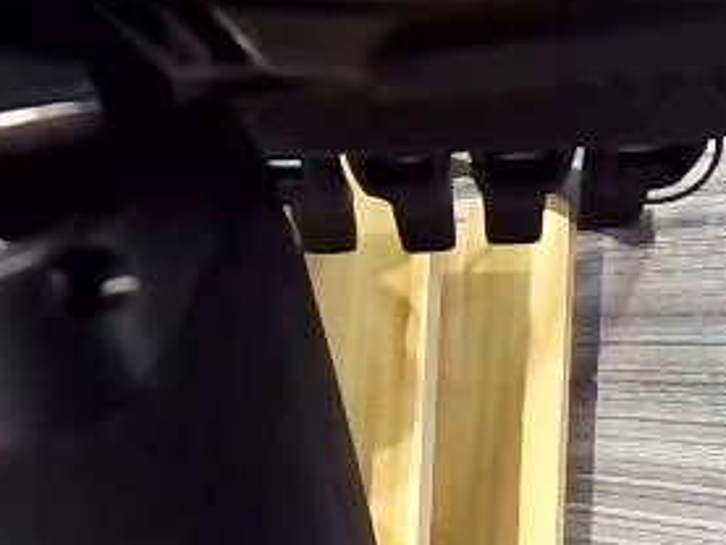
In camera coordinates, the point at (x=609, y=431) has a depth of 59.8 cm.
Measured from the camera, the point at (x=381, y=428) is 39.2 cm away.
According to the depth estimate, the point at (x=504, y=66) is 5.7 cm from the camera.
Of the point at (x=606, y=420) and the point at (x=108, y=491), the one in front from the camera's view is the point at (x=108, y=491).
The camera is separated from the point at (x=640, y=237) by 60.2 cm.
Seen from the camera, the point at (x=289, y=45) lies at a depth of 5.4 cm.
